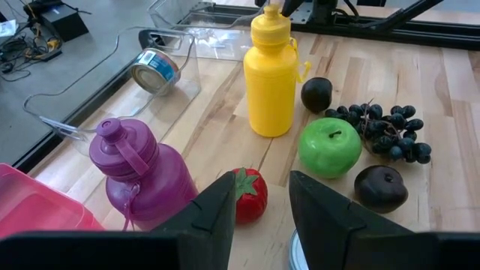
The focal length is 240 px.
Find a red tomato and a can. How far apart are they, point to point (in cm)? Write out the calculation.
Red tomato: pixel (252, 192), depth: about 27.5 cm
Can: pixel (154, 70), depth: about 43.3 cm
Gap across the image: about 24.8 cm
Depth gap = 43.3 - 27.5 = 15.8 cm
Distance = sqrt(gap across the image^2 + depth gap^2) = sqrt(24.8^2 + 15.8^2) = 29.4 cm
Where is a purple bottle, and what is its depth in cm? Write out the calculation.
Pixel: (151, 186)
Opposite edges: (107, 185), (175, 150)
Size in the image = sqrt((175 - 107)^2 + (185 - 150)^2) = 76 px
True size: about 6.4 cm
Depth = focal length * true size / size in the image = 240 * 6.4 / 76 = 20.2 cm
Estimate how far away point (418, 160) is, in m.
0.327
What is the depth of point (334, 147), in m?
0.296
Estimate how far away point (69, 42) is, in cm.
267.5
